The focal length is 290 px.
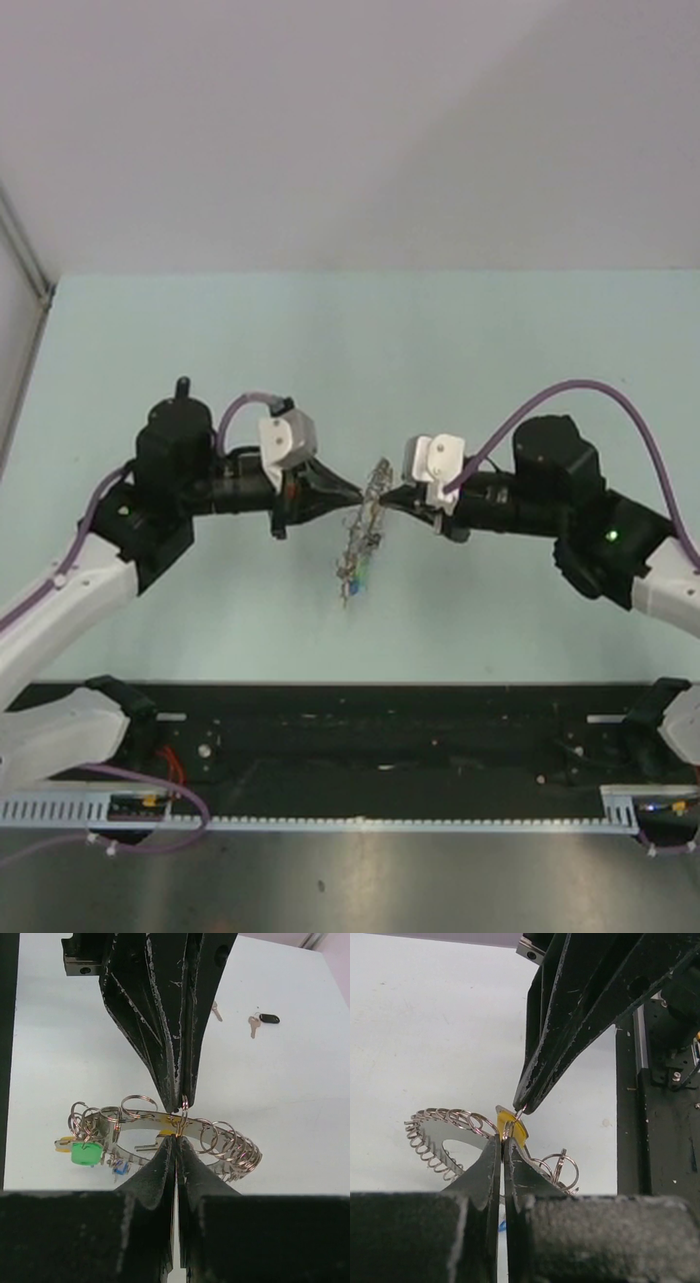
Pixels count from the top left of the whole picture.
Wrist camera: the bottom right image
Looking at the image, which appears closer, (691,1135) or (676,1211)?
(676,1211)

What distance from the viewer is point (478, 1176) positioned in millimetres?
92

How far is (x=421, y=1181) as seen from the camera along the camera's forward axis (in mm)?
362

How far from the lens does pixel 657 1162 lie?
391 millimetres

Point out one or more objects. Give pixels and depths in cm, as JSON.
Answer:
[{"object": "yellow-headed key", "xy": [511, 1128], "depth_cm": 15.9}]

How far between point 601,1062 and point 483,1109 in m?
0.213

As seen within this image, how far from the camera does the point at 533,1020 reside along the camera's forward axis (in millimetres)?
170

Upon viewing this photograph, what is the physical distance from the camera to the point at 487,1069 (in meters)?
0.462

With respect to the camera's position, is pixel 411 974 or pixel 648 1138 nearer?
pixel 648 1138

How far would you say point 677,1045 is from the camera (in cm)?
47.2

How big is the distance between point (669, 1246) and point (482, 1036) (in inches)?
19.56

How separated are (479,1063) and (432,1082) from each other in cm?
8.3

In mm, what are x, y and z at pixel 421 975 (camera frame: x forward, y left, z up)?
(580, 216, 277)

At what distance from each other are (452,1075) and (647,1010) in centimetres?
37.0

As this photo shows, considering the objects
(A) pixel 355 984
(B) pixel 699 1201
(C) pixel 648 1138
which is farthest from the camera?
(A) pixel 355 984

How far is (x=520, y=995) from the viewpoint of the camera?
55.9 cm

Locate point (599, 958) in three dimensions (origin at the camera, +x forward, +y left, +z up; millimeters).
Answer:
(117, -30, 60)

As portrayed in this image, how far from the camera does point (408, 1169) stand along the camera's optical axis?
0.369m
